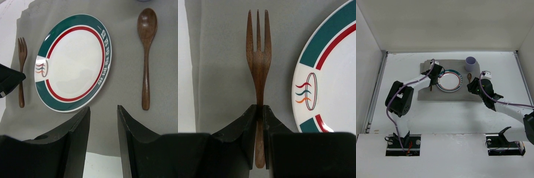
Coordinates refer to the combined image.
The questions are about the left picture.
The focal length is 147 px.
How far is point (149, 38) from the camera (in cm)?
23.1
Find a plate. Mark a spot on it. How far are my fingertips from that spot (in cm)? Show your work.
Where the fingertips would meet: pixel (103, 109), depth ~ 14.9 cm
Plate: pixel (72, 61), depth ~ 30.9 cm
Forward = object depth - fingertip depth = 30.9 - 14.9 = 16.0 cm
Right of the fingertips ~ -7.0 cm
Down from the fingertips ~ -8.0 cm
Total distance = sqrt(forward**2 + right**2 + down**2) = sqrt(16.0**2 + (-7.0)**2 + (-8.0)**2) = 19.2 cm
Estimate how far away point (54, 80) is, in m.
0.326
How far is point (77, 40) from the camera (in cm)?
31.2
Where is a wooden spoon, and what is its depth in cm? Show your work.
Pixel: (146, 55)
Edges: (147, 8), (147, 110)
Size in pixels = 110 - 8 = 102 px
True size ~ 16.1 cm
Distance = focal length * true size / size in pixels = 147 * 16.1 / 102 = 23.2 cm
